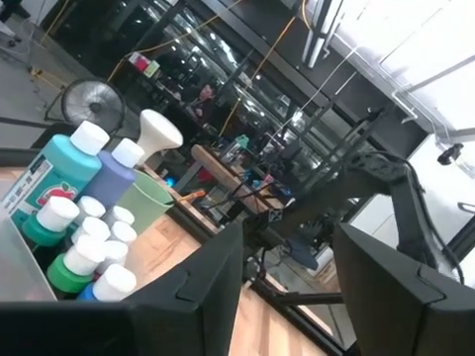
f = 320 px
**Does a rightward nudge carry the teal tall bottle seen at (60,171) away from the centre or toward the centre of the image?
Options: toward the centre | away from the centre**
toward the centre

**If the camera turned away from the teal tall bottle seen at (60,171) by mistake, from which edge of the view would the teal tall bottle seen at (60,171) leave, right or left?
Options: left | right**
left

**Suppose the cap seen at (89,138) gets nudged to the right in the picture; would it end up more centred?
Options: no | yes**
yes

